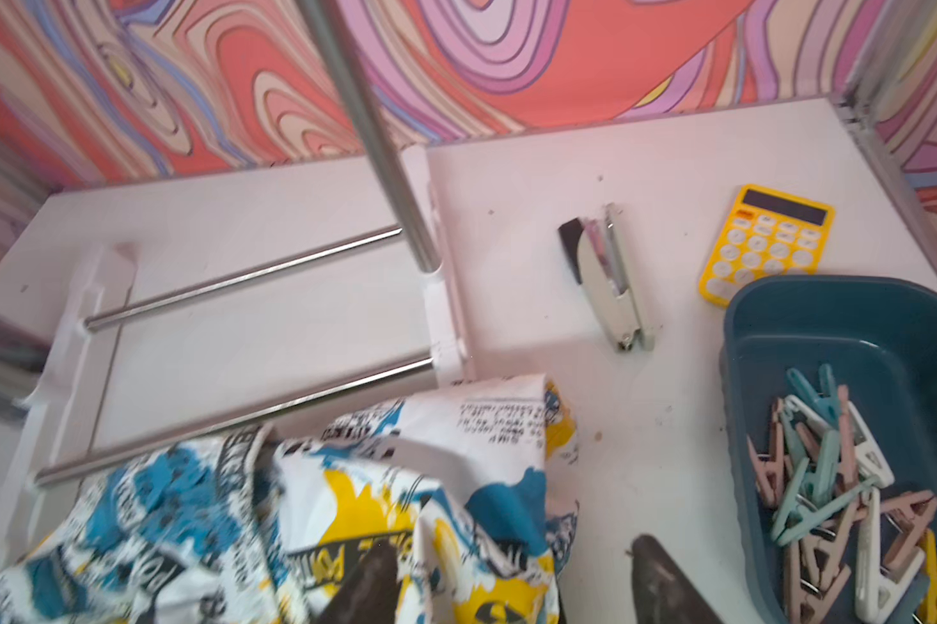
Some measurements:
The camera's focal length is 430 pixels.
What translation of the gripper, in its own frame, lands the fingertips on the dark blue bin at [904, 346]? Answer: 0.311 metres right, 0.083 metres down and 0.236 metres forward
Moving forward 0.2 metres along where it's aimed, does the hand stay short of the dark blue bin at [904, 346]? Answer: Yes
